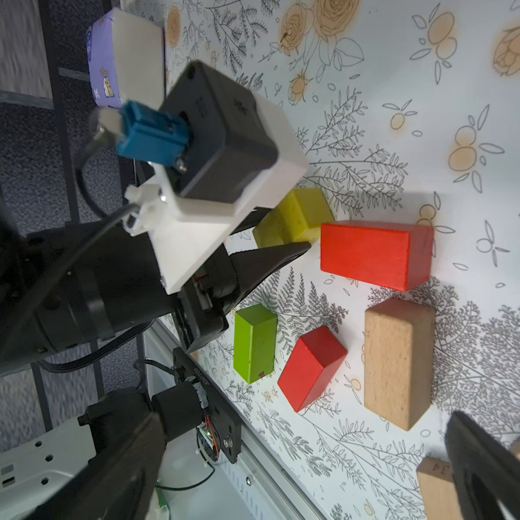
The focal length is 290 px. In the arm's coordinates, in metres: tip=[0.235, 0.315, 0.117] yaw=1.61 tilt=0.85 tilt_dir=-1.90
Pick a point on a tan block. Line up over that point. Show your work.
Tan block: pixel (398, 322)
Spot straight below the gripper: (416, 346)
Error right in the picture ~ -0.010 m
Error up in the picture ~ 0.010 m
Picture right, in the arm's axes = (cos(yaw), sin(yaw)) = (cos(1.61), sin(1.61)) = (-0.039, 0.999)
Picture up, in the arm's axes = (-sin(yaw), cos(yaw)) = (-0.999, -0.039)
Move = error right * picture right + error up * picture up = -0.010 * (-0.039, 0.999) + 0.010 * (-0.999, -0.039) = (-0.010, -0.010) m
Target = tip + move = (0.235, 0.315) + (-0.010, -0.010) = (0.225, 0.305) m
Distance to move = sqrt((-0.010)**2 + (-0.010)**2) = 0.014 m
Lined up to begin with (within 0.02 m)? 0.014 < 0.02, so yes
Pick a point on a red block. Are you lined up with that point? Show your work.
Red block: pixel (381, 253)
Spot straight below the gripper: (416, 346)
Error right in the picture ~ -0.020 m
Error up in the picture ~ 0.043 m
Picture right, in the arm's axes = (cos(yaw), sin(yaw)) = (cos(1.61), sin(1.61)) = (-0.039, 0.999)
Picture up, in the arm's axes = (-sin(yaw), cos(yaw)) = (-0.999, -0.039)
Move = error right * picture right + error up * picture up = -0.020 * (-0.039, 0.999) + 0.043 * (-0.999, -0.039) = (-0.042, -0.022) m
Target = tip + move = (0.235, 0.315) + (-0.042, -0.022) = (0.193, 0.293) m
Distance to move = sqrt((-0.042)**2 + (-0.022)**2) = 0.047 m
Lined up (within 0.02 m)? 0.047 >= 0.02, so no
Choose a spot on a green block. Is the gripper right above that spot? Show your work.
Green block: pixel (254, 354)
Spot straight below the gripper: (416, 346)
Error right in the picture ~ -0.152 m
Error up in the picture ~ -0.063 m
Picture right, in the arm's axes = (cos(yaw), sin(yaw)) = (cos(1.61), sin(1.61)) = (-0.039, 0.999)
Picture up, in the arm's axes = (-sin(yaw), cos(yaw)) = (-0.999, -0.039)
Move = error right * picture right + error up * picture up = -0.152 * (-0.039, 0.999) + (-0.063) * (-0.999, -0.039) = (0.069, -0.149) m
Target = tip + move = (0.235, 0.315) + (0.069, -0.149) = (0.304, 0.166) m
Distance to move = sqrt(0.069**2 + (-0.149)**2) = 0.164 m
Lined up (within 0.02 m)? 0.164 >= 0.02, so no
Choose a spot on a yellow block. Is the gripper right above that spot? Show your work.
Yellow block: pixel (294, 221)
Spot straight below the gripper: (416, 346)
Error right in the picture ~ -0.091 m
Error up in the picture ~ 0.055 m
Picture right, in the arm's axes = (cos(yaw), sin(yaw)) = (cos(1.61), sin(1.61)) = (-0.039, 0.999)
Picture up, in the arm's axes = (-sin(yaw), cos(yaw)) = (-0.999, -0.039)
Move = error right * picture right + error up * picture up = -0.091 * (-0.039, 0.999) + 0.055 * (-0.999, -0.039) = (-0.051, -0.093) m
Target = tip + move = (0.235, 0.315) + (-0.051, -0.093) = (0.184, 0.222) m
Distance to move = sqrt((-0.051)**2 + (-0.093)**2) = 0.106 m
Lined up (within 0.02 m)? 0.106 >= 0.02, so no
